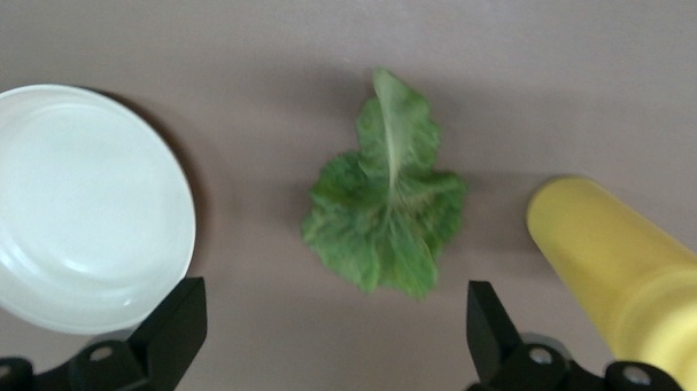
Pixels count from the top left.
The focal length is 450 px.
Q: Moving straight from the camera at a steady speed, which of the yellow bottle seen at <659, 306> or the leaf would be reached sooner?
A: the yellow bottle
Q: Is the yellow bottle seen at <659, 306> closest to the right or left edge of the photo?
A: right
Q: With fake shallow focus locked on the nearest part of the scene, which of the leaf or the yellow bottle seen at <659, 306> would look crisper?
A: the yellow bottle
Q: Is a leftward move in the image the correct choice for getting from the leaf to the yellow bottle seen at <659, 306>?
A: no
